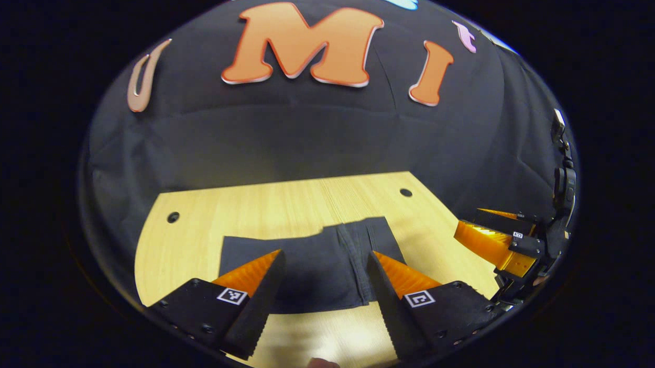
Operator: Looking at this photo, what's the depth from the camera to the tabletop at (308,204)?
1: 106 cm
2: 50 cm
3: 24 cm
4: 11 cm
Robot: 2: 50 cm
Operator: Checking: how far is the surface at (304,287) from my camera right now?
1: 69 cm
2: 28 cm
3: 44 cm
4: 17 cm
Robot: 2: 28 cm
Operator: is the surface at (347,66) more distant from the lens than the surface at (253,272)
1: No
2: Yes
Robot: 2: Yes
